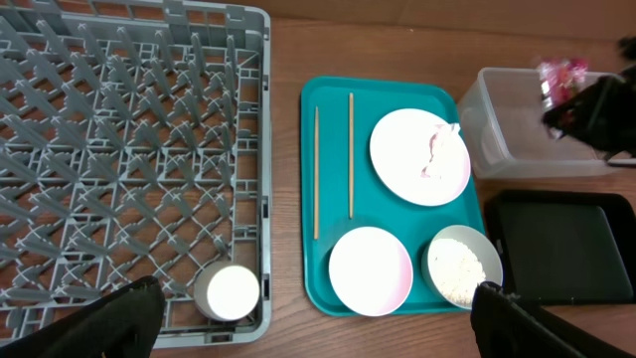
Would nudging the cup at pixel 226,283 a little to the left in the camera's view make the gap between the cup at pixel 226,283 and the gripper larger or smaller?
Larger.
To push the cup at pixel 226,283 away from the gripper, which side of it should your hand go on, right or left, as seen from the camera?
Right.
